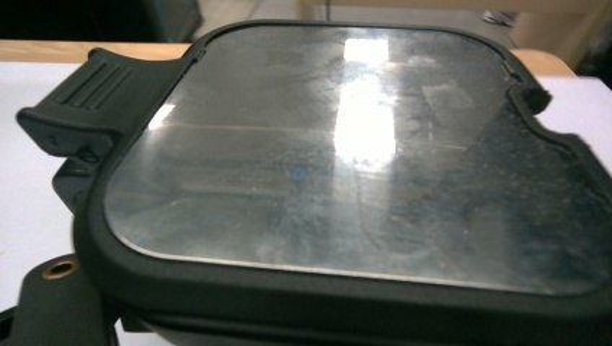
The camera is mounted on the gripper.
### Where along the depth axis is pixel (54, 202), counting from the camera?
Close to 18.0 centimetres.

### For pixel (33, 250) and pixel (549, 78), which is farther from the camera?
Pixel (549, 78) is deeper.

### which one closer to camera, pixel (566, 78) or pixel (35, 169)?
Pixel (35, 169) is in front.

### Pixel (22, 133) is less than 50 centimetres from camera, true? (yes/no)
yes

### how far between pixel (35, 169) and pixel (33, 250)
Looks like 6.8 centimetres.

